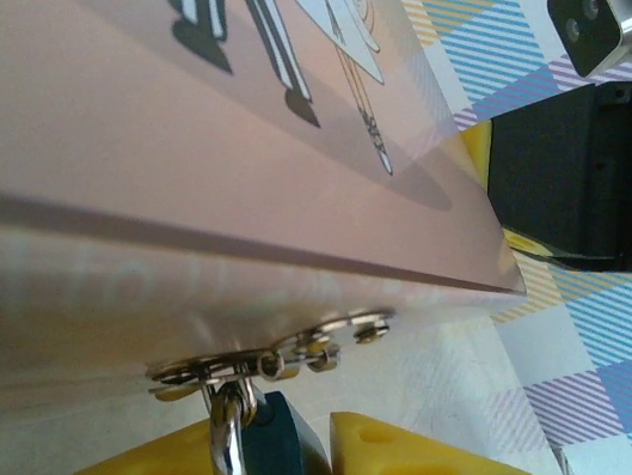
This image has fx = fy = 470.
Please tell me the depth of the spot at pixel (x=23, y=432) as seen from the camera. About 8.9cm
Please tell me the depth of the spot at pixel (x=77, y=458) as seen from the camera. About 9.6cm
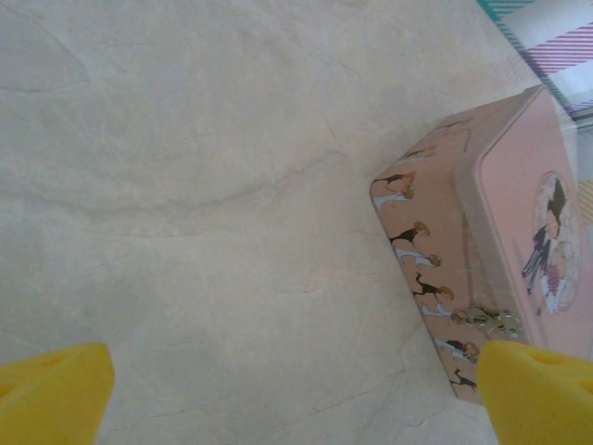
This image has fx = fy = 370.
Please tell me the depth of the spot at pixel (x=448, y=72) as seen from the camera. About 38.1cm
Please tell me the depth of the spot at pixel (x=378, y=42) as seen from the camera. About 30.9cm
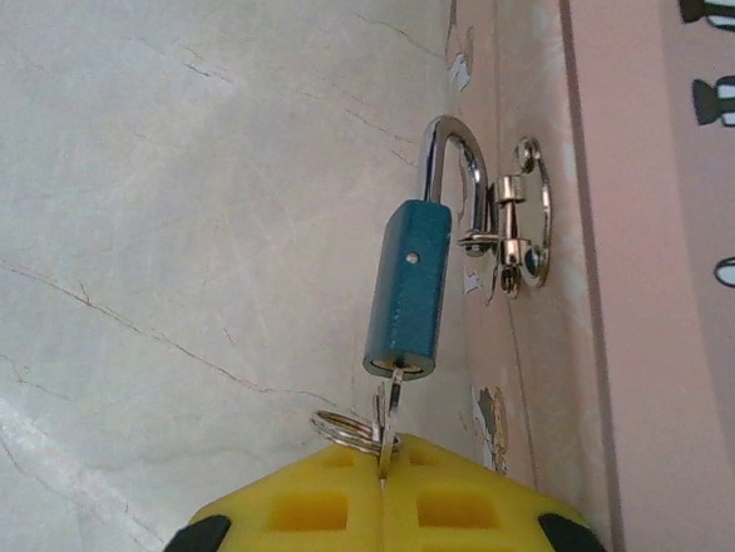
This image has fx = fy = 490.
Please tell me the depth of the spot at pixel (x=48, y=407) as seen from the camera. About 14.4cm
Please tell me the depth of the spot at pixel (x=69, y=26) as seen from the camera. About 16.0cm
